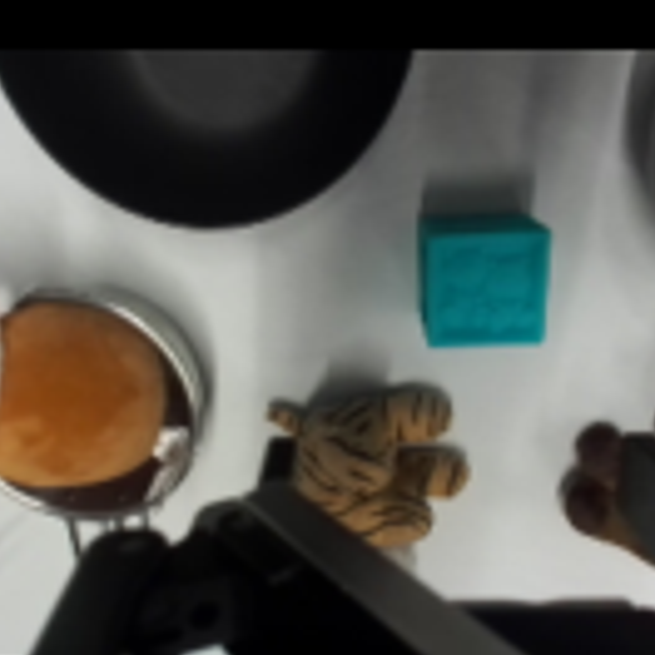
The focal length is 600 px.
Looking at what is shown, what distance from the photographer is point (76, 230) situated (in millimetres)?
337

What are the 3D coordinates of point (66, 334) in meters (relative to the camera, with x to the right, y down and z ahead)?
(-0.123, 0.004, 0.287)

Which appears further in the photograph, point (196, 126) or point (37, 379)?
point (196, 126)

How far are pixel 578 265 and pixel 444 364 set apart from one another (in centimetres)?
9.1

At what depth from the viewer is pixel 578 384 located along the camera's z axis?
1.151 feet

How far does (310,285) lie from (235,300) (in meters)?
0.043

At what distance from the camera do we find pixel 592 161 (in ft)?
1.027

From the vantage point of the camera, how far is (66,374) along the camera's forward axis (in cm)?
28.2

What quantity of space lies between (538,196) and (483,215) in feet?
0.102

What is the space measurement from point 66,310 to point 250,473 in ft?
0.500

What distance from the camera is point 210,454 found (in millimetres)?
375

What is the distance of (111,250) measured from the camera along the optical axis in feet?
1.114

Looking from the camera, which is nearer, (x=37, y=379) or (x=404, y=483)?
(x=37, y=379)

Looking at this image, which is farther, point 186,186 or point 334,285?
point 334,285

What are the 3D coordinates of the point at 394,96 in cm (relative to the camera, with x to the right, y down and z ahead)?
(2.7, -9.3, 25.0)

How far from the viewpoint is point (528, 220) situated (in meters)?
0.304

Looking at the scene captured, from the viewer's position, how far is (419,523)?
1.049 feet

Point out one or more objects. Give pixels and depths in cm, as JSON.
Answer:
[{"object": "cube", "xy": [483, 275], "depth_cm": 28.6}, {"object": "black bowl", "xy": [200, 126], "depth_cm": 31.6}, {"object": "small metal-rimmed dish", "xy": [176, 359], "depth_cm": 30.8}, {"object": "small striped tiger toy", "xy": [369, 458], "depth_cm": 30.3}]
